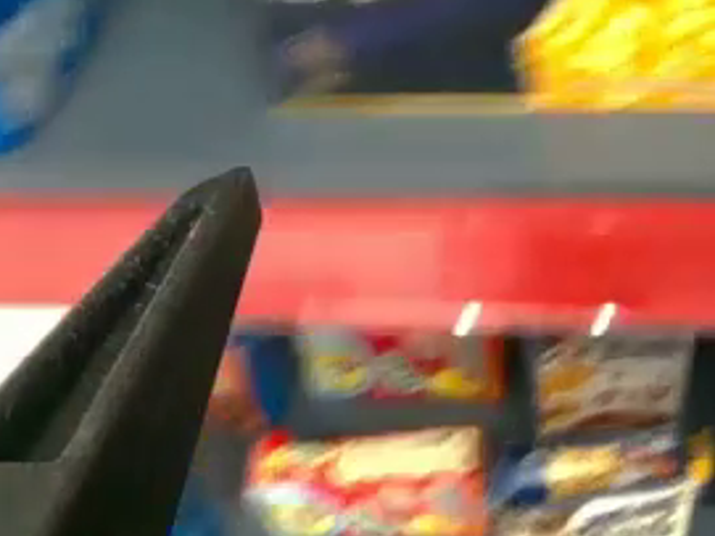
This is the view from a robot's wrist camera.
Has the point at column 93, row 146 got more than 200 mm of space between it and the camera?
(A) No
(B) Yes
(B) Yes
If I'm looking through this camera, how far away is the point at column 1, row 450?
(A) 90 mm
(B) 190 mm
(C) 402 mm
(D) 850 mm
(A) 90 mm
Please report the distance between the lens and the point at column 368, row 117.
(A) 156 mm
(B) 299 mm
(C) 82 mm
(B) 299 mm
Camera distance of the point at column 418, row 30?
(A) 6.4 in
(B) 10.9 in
(B) 10.9 in
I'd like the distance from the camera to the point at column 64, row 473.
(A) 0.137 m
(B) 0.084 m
(B) 0.084 m
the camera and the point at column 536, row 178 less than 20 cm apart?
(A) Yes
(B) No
(B) No
